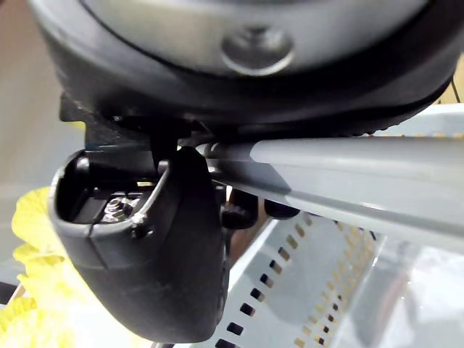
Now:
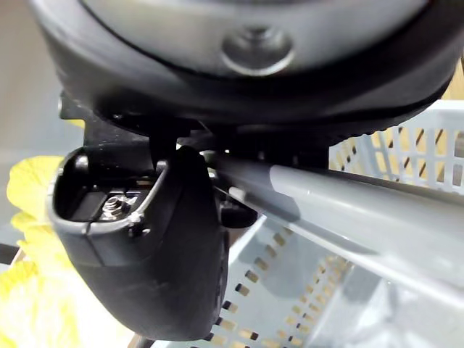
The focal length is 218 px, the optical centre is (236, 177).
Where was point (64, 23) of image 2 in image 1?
on the gripper
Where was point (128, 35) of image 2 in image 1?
on the gripper
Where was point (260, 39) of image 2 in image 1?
on the gripper
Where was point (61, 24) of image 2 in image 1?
on the gripper
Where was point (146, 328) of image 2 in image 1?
on the gripper
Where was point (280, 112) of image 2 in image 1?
on the gripper
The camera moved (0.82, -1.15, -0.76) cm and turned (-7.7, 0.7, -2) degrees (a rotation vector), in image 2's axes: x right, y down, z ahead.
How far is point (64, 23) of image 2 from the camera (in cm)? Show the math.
Same point in image 1: it moves with the camera, so can't triangulate
Depth ≈ 4.2 cm
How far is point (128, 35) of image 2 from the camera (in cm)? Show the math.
Same point in image 1: it moves with the camera, so can't triangulate
Depth ≈ 4.3 cm
